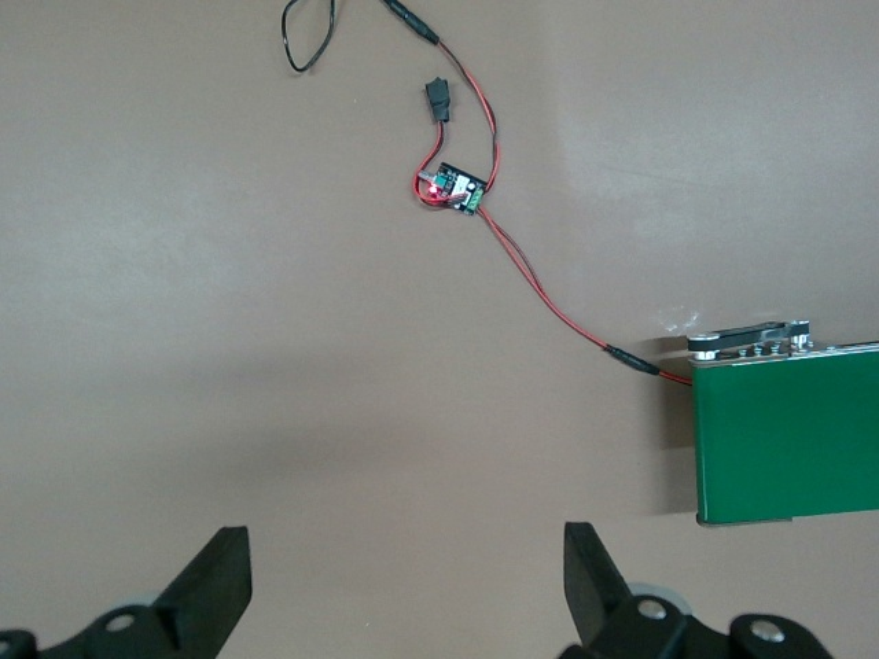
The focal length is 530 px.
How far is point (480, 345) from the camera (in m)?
0.544
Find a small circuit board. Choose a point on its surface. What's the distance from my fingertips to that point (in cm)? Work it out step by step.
Where the fingertips would meet: at (410, 536), depth ~ 16.4 cm
Small circuit board: at (453, 181), depth ~ 51.4 cm
Forward = object depth - fingertip depth = 51.4 - 16.4 = 35.0 cm
Right of the fingertips ~ 2.0 cm
Down from the fingertips ~ -21.1 cm
Total distance = sqrt(forward**2 + right**2 + down**2) = sqrt(35.0**2 + 2.0**2 + (-21.1)**2) = 40.9 cm
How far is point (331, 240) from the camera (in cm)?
53.4
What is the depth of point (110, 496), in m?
0.578
